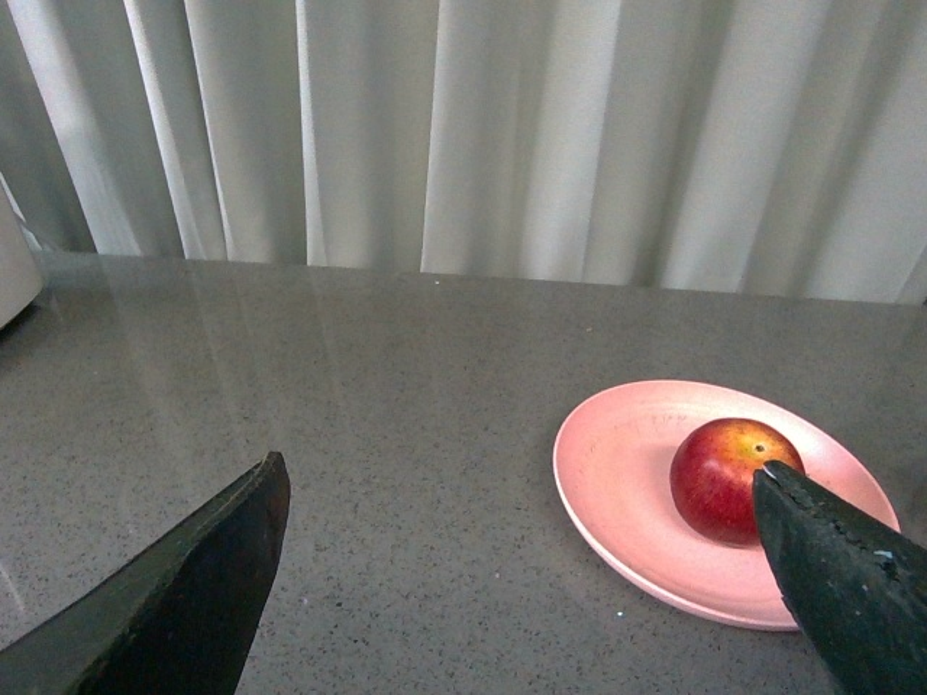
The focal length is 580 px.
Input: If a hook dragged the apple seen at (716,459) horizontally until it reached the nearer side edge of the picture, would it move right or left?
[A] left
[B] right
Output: [B] right
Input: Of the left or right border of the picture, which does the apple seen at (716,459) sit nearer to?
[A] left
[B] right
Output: [B] right
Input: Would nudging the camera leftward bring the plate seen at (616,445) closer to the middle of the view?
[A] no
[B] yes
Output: [A] no
